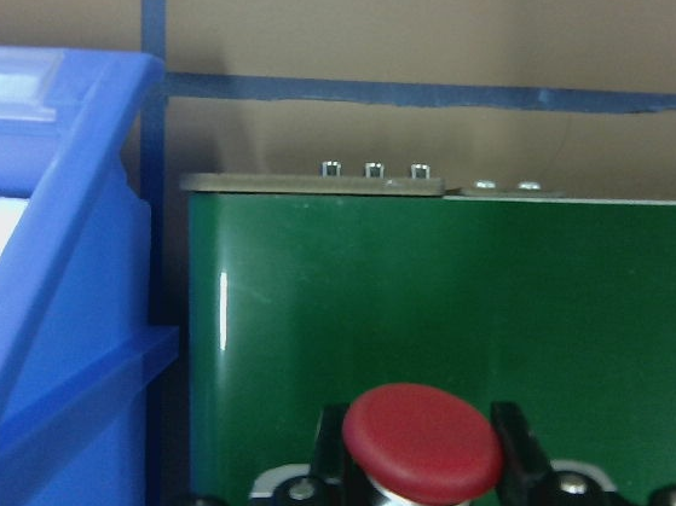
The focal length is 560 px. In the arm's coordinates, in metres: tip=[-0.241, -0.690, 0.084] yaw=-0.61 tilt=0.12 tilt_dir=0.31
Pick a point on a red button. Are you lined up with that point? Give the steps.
Red button: pixel (419, 441)
Going straight down, the gripper lands at: (419, 439)
Error right in the image ≈ -0.004 m
Error up in the image ≈ 0.011 m
Image right, in the arm's axes = (cos(yaw), sin(yaw)) = (cos(-0.61), sin(-0.61)) = (0.820, -0.573)
Image up, in the arm's axes = (-sin(yaw), cos(yaw)) = (0.573, 0.820)
Move = error right × image right + error up × image up = -0.004 × (0.820, -0.573) + 0.011 × (0.573, 0.820) = (0.003, 0.011) m
Goal = tip + move = (-0.241, -0.690) + (0.003, 0.011) = (-0.238, -0.679) m
Length of the move = √(0.003² + 0.011²) = 0.011 m
Lined up (within 0.02 m)? 0.011 < 0.02, so yes
